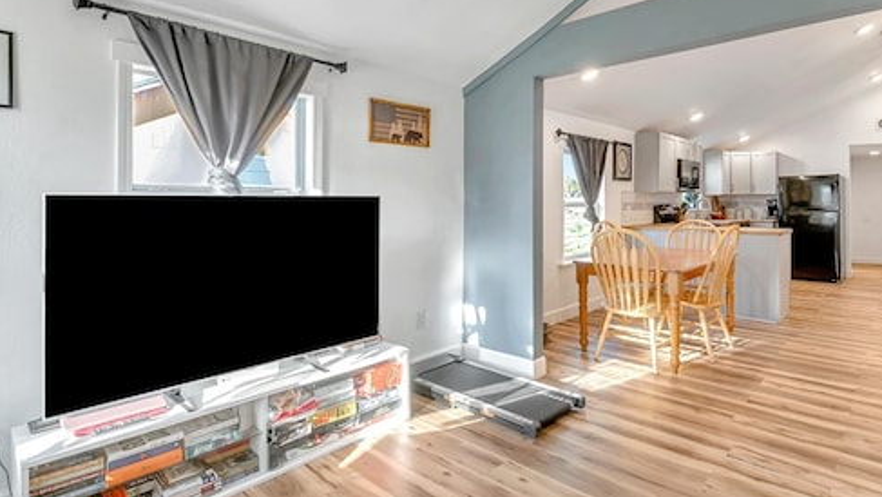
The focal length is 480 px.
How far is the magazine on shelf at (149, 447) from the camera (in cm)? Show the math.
Endpoints: (105, 460), (183, 434)
Physical span ≈ 31.2 cm
Apparent span = √((183 − 105)² + (460 − 434)²) = 82 px
Depth = focal length × physical span ÷ apparent span = 480 × 31.2 ÷ 82 = 182.6 cm
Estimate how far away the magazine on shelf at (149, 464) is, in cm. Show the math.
Endpoints: (105, 481), (184, 454)
Physical span ≈ 31.8 cm
Apparent span = √((184 − 105)² + (481 − 454)²) = 83 px
Depth = focal length × physical span ÷ apparent span = 480 × 31.8 ÷ 83 = 183.9 cm
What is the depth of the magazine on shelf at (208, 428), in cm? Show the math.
Endpoints: (183, 438), (240, 424)
Physical span ≈ 25.1 cm
Apparent span = √((240 − 183)² + (438 − 424)²) = 59 px
Depth = focal length × physical span ÷ apparent span = 480 × 25.1 ÷ 59 = 204.2 cm
